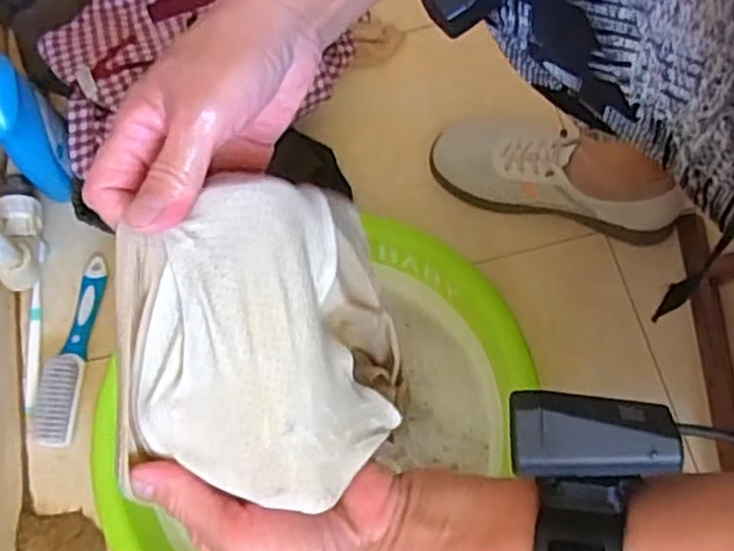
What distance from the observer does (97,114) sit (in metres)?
0.74

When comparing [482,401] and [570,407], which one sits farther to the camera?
[482,401]

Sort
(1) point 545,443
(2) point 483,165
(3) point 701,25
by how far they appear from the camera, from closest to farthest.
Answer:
(1) point 545,443 → (3) point 701,25 → (2) point 483,165

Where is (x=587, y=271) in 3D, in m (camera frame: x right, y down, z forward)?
(0.222, -0.004, 0.732)

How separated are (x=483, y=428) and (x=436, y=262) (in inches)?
5.85

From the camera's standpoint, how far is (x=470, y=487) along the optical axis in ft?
1.10

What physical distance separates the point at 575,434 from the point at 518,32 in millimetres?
247

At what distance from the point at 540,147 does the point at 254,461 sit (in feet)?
1.54

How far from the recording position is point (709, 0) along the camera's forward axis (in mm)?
384

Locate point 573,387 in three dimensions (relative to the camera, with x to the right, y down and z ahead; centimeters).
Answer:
(20.7, 11.2, 72.8)

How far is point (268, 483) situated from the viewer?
31.5 cm

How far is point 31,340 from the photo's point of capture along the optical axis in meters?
0.74

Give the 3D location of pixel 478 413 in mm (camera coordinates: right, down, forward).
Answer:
(97, 119, 634)

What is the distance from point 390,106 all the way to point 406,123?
2.4cm

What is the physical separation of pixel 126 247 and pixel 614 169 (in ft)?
1.52

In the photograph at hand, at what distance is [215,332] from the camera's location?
1.051ft

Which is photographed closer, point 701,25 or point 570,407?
point 570,407

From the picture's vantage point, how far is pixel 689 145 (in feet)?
1.47

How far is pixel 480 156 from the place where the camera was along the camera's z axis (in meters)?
0.71

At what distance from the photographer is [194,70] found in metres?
0.31

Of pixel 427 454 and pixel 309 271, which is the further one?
pixel 427 454

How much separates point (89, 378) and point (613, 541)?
1.857ft

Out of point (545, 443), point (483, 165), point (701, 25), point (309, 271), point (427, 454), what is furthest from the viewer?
point (483, 165)
